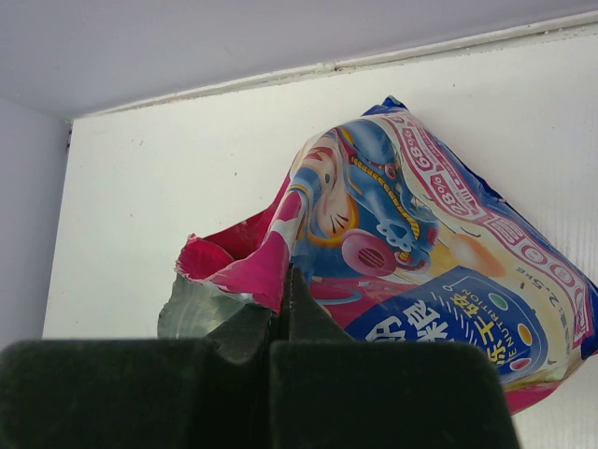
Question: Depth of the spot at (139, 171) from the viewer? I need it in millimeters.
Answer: About 658 millimeters

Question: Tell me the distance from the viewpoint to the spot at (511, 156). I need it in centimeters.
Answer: About 38.6 centimeters

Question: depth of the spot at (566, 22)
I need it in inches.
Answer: About 14.9 inches

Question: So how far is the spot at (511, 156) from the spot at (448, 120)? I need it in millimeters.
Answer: About 80 millimeters

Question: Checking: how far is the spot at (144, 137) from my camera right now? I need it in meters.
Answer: About 0.665 meters

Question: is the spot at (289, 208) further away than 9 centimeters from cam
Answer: Yep

